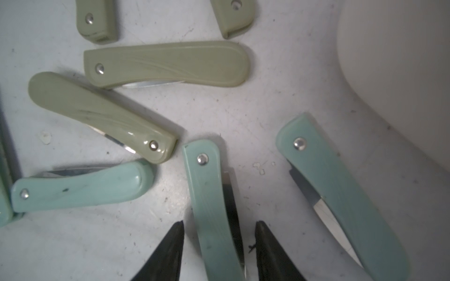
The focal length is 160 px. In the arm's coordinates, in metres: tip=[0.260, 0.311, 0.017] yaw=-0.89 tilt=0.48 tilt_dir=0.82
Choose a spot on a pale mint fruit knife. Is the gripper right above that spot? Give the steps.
Pale mint fruit knife: pixel (346, 210)
Where the gripper would land: (220, 230)
Offset right in the picture ≈ 0.069 m
Offset up in the picture ≈ 0.016 m
Picture right, in the arm's axes = (cos(yaw), sin(yaw)) = (cos(-0.89), sin(-0.89)) = (0.629, -0.777)
Picture up, in the arm's axes = (-sin(yaw), cos(yaw)) = (0.777, 0.629)
Move = offset right × picture right + offset up × picture up = 0.069 × (0.629, -0.777) + 0.016 × (0.777, 0.629) = (0.056, -0.044) m
Target = tip + move = (0.260, 0.311) + (0.056, -0.044) = (0.316, 0.267) m
Distance to move = √(0.056² + (-0.044)²) = 0.071 m
Lined up (within 0.02 m)? 0.071 ≥ 0.02, so no
